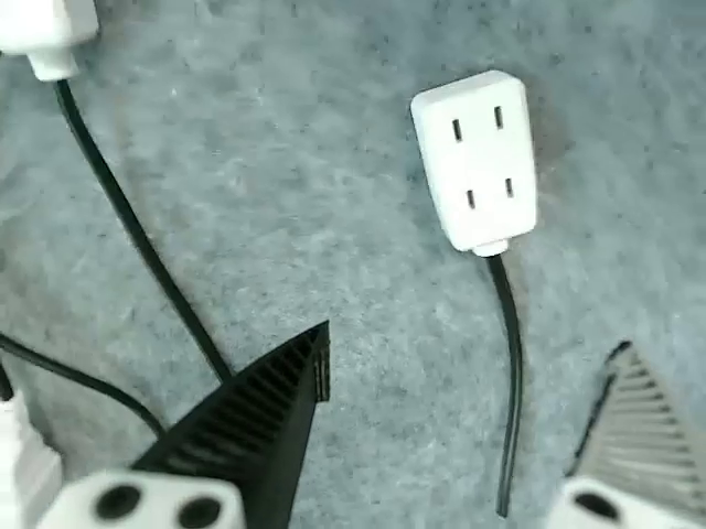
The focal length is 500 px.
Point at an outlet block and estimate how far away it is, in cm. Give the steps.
Position in the image: (477, 175)
Edge pixels: (463, 80), (500, 240)
Size in pixels = sqrt((500 - 463)^2 + (240 - 80)^2) = 164 px
Actual size ≈ 5.0 cm
Depth = focal length * actual size / size in pixels = 500 * 5.0 / 164 = 15.2 cm
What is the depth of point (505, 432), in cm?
21.3
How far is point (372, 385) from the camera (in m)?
0.199
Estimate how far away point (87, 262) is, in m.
0.172
